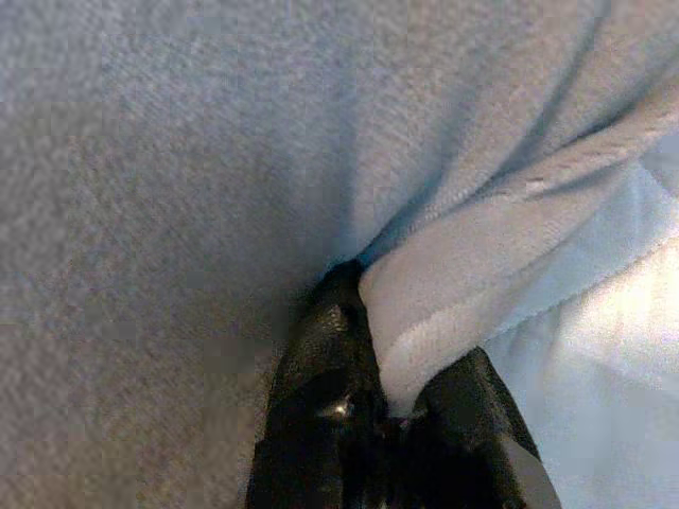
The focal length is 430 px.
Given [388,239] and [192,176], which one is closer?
[192,176]

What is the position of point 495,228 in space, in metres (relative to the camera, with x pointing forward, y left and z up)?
(0.066, -0.024, 0.004)

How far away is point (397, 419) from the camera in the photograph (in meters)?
0.061

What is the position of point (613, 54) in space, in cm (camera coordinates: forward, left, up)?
(6.6, -4.3, 3.1)

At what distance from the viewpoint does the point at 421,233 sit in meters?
0.072

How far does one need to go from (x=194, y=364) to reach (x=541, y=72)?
67 mm

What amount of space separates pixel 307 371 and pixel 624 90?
0.219 ft

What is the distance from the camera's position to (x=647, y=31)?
66 mm

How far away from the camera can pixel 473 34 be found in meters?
0.057

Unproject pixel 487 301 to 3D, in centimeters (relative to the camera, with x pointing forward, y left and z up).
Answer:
(6.3, -2.2, -0.7)

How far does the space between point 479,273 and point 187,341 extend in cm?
4.4

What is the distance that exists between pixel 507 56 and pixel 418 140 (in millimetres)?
17

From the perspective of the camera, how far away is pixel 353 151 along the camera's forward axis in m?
0.063

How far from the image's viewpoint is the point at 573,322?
99mm

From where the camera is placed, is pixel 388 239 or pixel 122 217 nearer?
pixel 122 217

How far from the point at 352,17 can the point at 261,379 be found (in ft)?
0.194

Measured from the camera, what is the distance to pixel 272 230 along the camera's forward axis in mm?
66

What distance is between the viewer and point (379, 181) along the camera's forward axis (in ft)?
0.219

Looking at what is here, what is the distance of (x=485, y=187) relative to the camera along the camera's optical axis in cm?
7.0
